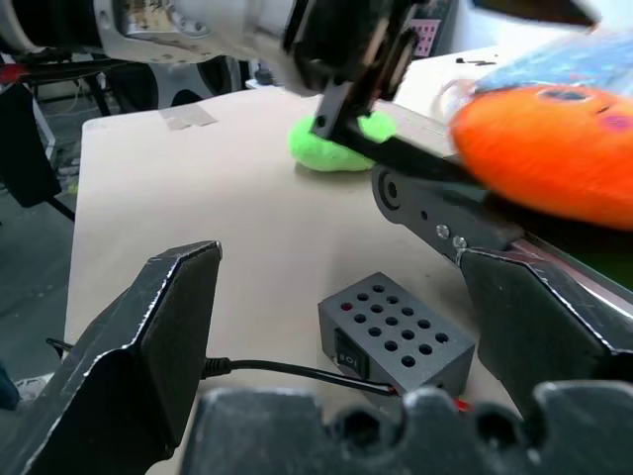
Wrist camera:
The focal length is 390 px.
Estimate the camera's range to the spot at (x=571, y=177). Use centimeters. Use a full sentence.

The spot at (x=571, y=177) is at a depth of 14.0 centimeters.

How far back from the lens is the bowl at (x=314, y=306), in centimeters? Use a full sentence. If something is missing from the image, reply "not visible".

not visible

